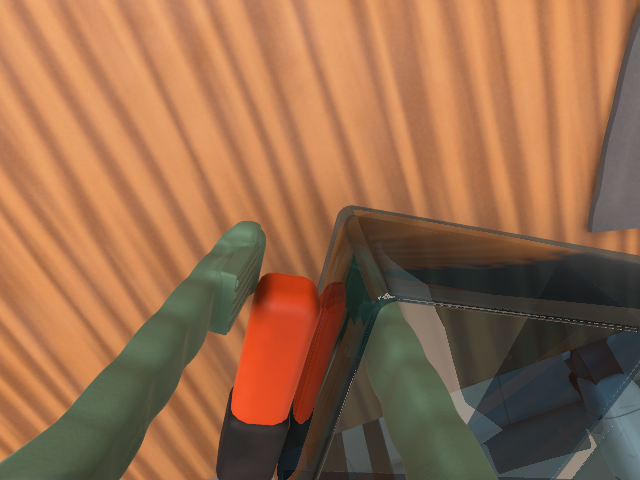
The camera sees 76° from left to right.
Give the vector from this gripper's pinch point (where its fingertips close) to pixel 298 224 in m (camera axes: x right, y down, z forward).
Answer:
(-0.003, -0.022, 0.077)

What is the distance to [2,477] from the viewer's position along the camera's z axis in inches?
2.54

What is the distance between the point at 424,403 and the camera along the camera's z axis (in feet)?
0.343

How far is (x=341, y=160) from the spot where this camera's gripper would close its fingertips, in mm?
89

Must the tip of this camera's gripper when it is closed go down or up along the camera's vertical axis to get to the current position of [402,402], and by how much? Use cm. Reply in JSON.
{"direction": "down", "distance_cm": 3.3}

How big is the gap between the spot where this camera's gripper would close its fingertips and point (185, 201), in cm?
10.1

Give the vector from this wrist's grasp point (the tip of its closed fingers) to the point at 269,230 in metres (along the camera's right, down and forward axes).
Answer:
(-0.021, -0.018, 0.077)

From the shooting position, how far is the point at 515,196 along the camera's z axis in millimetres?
259

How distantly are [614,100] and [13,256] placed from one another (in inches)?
14.52

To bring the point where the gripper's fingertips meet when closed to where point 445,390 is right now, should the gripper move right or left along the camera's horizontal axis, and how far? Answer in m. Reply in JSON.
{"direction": "right", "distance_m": 0.044}

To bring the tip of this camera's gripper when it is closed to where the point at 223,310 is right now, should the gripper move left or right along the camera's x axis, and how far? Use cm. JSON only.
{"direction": "left", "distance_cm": 2.3}

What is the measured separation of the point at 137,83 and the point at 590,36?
24.6 cm

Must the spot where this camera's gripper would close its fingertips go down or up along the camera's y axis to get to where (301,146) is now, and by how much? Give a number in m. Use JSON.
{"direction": "up", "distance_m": 0.066}

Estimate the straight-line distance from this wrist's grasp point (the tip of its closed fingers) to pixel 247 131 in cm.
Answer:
9.4

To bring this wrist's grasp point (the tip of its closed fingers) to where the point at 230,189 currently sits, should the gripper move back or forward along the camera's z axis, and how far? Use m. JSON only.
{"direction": "forward", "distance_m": 0.064}

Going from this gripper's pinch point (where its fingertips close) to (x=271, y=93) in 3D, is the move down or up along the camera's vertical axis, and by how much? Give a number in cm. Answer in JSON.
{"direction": "up", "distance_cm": 9.1}

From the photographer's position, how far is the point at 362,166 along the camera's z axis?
242 millimetres

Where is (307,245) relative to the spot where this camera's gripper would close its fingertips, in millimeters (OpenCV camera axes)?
(2, -8, 84)

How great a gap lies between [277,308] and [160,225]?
0.122 m

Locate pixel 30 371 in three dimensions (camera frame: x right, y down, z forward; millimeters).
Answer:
(-201, 91, 281)
